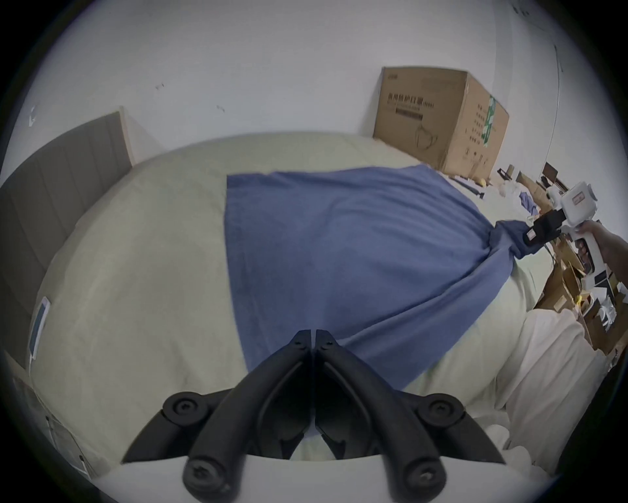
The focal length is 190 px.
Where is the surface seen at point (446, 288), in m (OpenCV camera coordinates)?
(0.173, 0.048, 0.200)

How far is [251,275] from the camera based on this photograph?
7.99 inches

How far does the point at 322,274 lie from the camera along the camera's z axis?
208 millimetres

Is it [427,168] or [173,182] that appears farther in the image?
[427,168]

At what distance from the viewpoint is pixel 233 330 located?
0.517 feet

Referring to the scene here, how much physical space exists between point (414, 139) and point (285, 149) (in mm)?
657

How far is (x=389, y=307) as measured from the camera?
0.183 meters

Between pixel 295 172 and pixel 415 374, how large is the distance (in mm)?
411

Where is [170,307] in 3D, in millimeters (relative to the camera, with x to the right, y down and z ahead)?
(-162, 63, 163)

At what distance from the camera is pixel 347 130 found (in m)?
0.982

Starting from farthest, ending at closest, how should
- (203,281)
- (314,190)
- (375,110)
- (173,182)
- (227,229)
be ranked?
(375,110) > (173,182) > (314,190) > (227,229) > (203,281)

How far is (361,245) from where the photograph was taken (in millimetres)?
242

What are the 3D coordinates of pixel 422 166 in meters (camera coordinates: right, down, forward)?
(0.370, -0.295, 0.525)

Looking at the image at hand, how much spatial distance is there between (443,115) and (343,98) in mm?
580

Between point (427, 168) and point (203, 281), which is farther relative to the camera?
point (427, 168)

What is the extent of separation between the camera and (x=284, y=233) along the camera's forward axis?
0.254 meters

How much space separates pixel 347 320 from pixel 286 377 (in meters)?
0.116

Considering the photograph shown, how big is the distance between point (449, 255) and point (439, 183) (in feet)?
1.125

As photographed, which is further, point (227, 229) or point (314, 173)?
point (314, 173)

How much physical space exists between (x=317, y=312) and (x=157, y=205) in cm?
41.0

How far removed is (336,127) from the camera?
3.135 feet

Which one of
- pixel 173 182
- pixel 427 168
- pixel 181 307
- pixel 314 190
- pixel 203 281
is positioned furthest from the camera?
pixel 427 168

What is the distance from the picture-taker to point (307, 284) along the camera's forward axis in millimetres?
198
